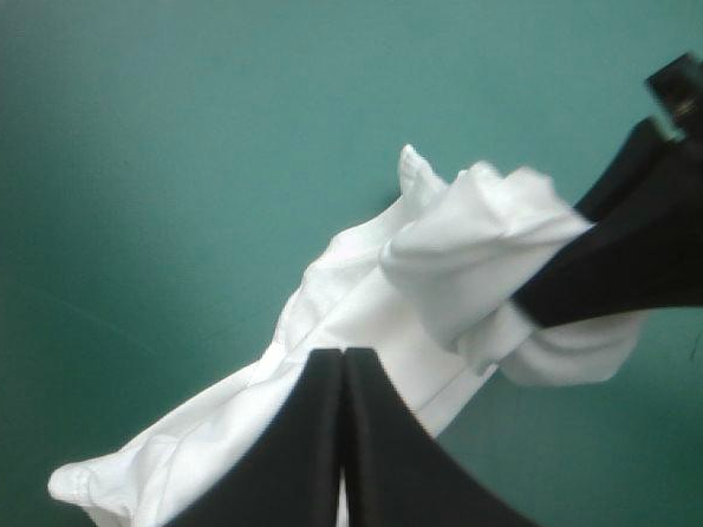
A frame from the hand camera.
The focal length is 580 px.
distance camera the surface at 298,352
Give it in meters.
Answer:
Approx. 0.381 meters.
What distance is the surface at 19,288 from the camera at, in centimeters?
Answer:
Approx. 39.2 centimeters.
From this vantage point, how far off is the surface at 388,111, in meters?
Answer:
Approx. 0.446 meters.
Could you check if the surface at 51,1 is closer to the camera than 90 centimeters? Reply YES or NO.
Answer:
YES.
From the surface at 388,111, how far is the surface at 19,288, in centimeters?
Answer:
Approx. 28.9 centimeters.
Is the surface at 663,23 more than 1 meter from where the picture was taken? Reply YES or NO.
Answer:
NO.
